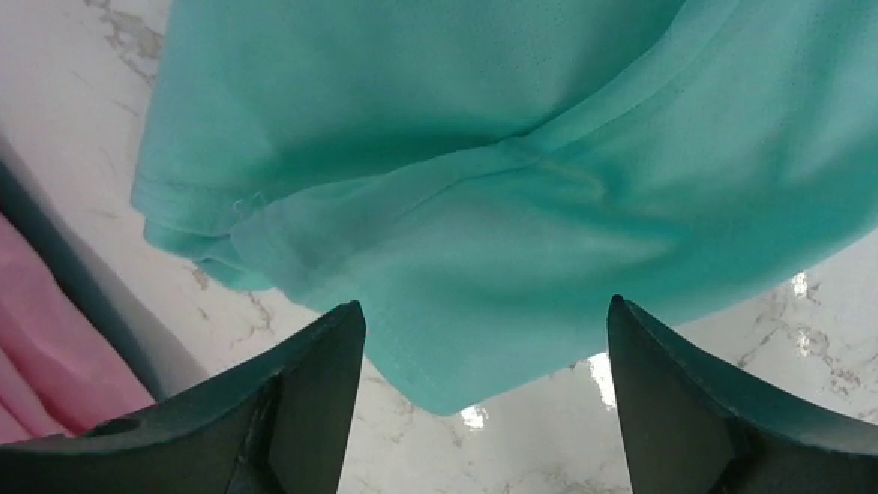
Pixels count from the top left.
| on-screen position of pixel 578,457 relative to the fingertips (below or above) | Below. |
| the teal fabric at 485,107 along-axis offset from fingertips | 63 millimetres. |
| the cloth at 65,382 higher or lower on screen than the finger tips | Lower. |
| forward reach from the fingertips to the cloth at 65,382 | 16 millimetres. |
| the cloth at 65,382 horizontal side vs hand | Left. |
